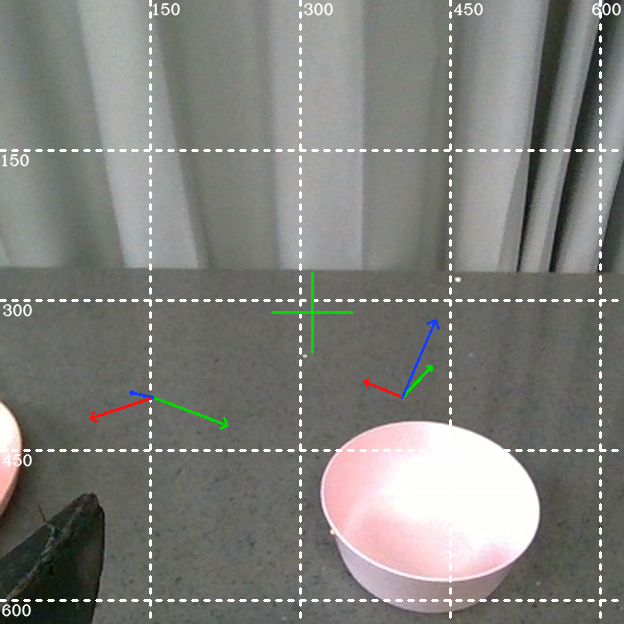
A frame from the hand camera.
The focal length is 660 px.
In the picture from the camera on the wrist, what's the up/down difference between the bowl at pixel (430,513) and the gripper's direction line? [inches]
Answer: That's 8.9 inches down, gripper frame.
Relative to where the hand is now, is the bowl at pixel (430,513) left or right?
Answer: That's right.
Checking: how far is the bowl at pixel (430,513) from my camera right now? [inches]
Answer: About 16.8 inches.
